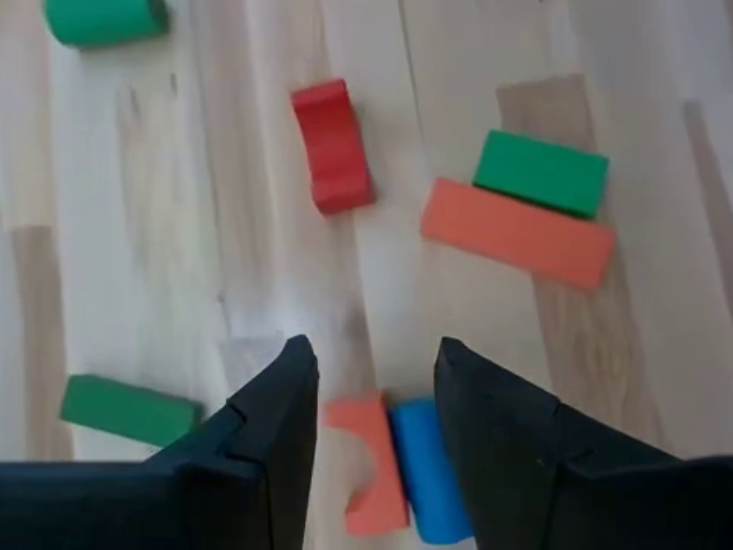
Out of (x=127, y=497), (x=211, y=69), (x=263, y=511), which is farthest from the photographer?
(x=211, y=69)

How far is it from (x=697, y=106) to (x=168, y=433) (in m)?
0.320

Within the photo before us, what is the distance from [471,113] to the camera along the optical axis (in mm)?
273

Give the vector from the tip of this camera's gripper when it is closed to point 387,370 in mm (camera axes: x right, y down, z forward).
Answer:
(9, 30, 149)

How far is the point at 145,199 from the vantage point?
0.278 metres

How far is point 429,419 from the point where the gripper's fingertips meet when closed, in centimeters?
13.0

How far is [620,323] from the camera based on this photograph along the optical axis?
0.839ft

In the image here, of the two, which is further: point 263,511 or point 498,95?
point 498,95

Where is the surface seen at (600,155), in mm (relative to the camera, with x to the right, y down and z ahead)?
(121, -62, 266)

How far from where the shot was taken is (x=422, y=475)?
0.225m

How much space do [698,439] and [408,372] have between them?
0.141 metres

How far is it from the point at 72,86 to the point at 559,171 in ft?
0.938

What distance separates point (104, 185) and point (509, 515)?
0.938 feet

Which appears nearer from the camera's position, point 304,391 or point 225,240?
point 304,391

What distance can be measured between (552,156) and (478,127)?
0.042 m

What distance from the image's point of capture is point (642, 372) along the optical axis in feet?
0.827

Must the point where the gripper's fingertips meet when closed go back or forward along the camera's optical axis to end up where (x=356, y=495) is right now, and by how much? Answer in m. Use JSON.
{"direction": "forward", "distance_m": 0.123}

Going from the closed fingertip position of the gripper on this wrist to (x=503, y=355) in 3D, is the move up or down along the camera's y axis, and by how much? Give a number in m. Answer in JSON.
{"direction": "down", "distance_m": 0.021}

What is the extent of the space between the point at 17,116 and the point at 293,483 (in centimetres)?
32.5

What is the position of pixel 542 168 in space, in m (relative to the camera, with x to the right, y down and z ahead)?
(0.087, -0.053, 0.253)

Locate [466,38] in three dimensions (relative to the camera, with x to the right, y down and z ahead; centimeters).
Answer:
(5.5, -13.0, 27.8)

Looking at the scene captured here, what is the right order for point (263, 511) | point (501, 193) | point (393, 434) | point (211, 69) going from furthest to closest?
1. point (211, 69)
2. point (501, 193)
3. point (393, 434)
4. point (263, 511)

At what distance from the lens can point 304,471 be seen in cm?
8.4

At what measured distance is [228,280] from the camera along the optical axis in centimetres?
27.0

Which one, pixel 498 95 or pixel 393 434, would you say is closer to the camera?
pixel 393 434

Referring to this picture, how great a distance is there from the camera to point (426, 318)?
0.857ft

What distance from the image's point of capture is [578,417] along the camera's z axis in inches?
2.83
